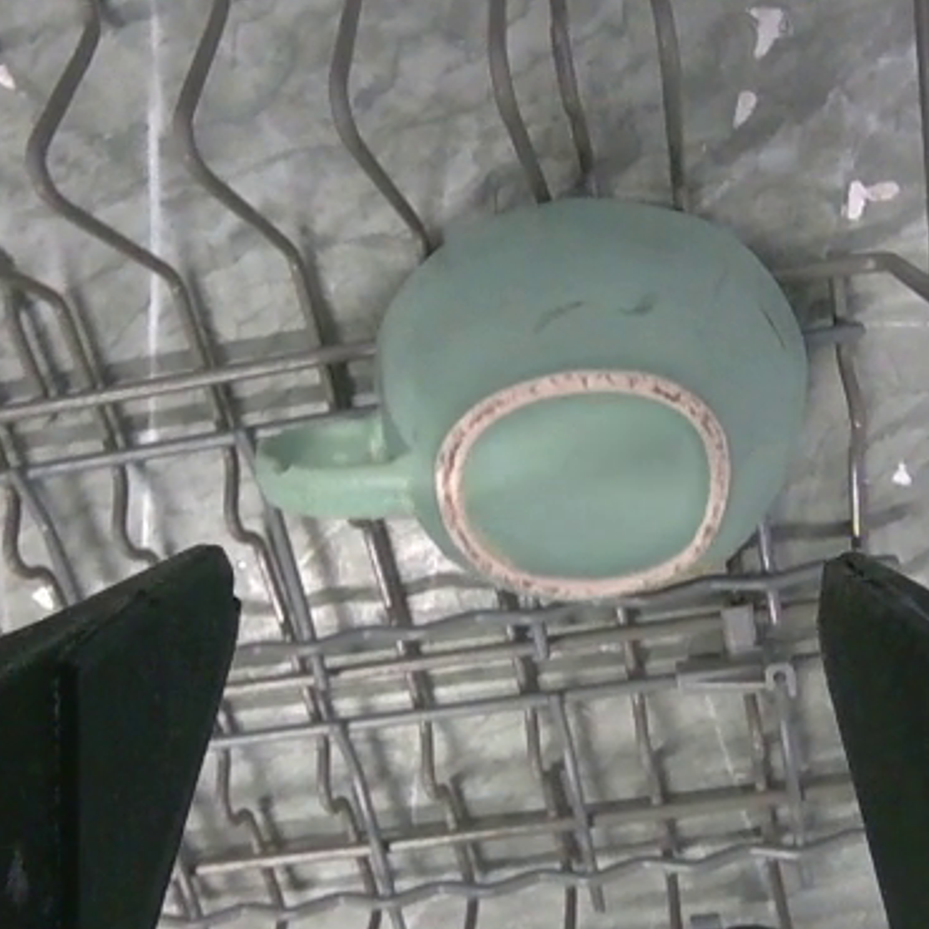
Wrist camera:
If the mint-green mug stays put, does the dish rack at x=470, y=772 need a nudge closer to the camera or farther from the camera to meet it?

Closer

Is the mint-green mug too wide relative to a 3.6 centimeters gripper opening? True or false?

True

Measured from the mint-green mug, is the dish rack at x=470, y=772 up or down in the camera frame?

Down

